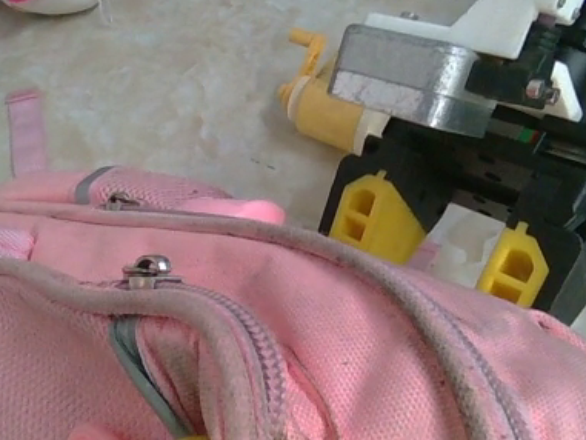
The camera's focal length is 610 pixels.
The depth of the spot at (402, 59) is 18cm.
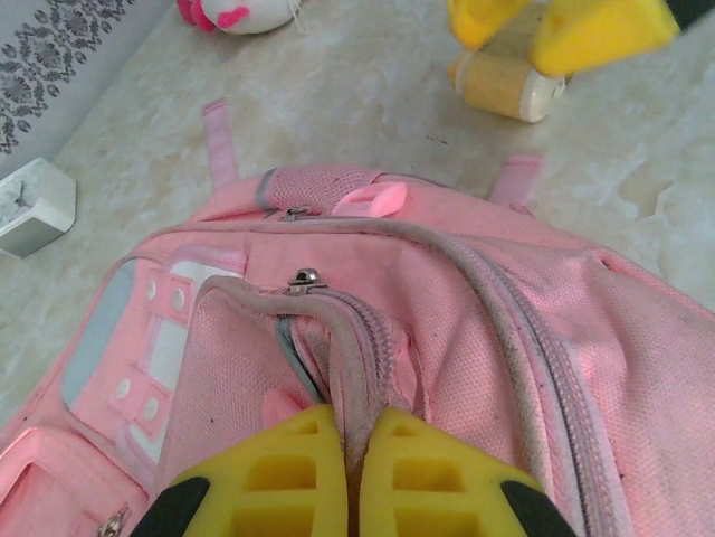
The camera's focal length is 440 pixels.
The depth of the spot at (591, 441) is 9cm.
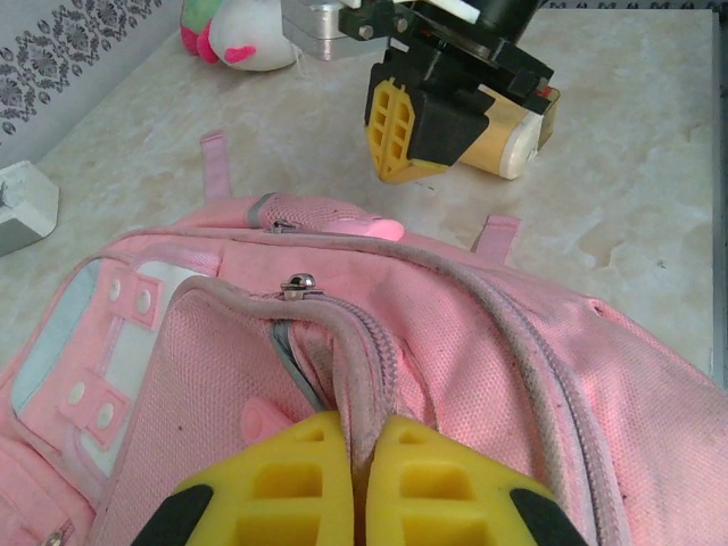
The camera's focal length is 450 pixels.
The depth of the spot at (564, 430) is 9cm.
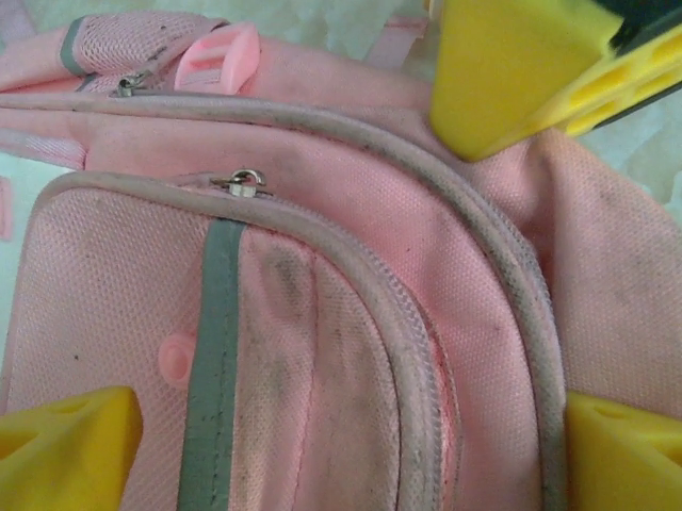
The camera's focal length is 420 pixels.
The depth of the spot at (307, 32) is 29cm.
